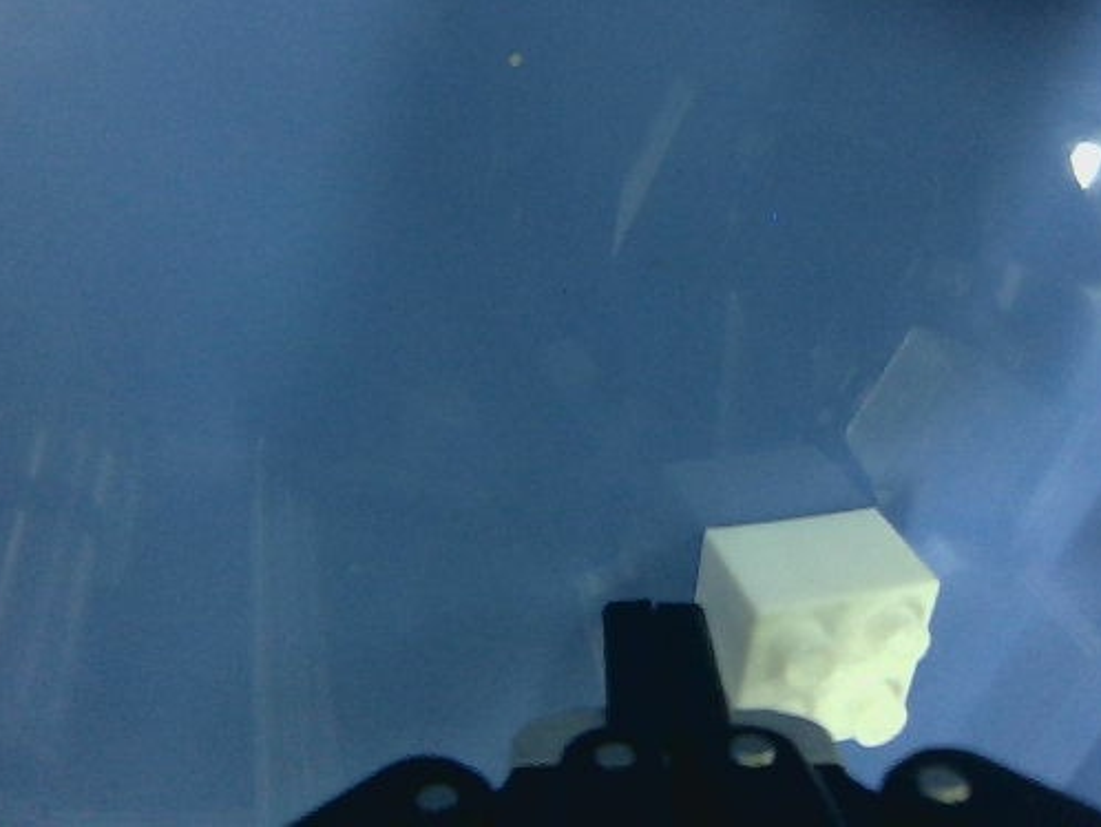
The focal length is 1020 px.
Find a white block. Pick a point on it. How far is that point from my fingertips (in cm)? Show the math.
Where the fingertips would meet: pixel (651, 668), depth ≈ 16.0 cm
White block: pixel (819, 604), depth ≈ 15.3 cm
Forward = object depth − fingertip depth = 15.3 − 16.0 = -0.7 cm
Right of the fingertips ≈ 2.4 cm
Down from the fingertips ≈ -1.2 cm
Total distance = √(forward² + right² + down²) = √((-0.7)² + 2.4² + (-1.2)²) = 2.8 cm
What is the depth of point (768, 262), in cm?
14.9
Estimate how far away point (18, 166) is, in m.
0.11
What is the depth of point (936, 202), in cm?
15.4
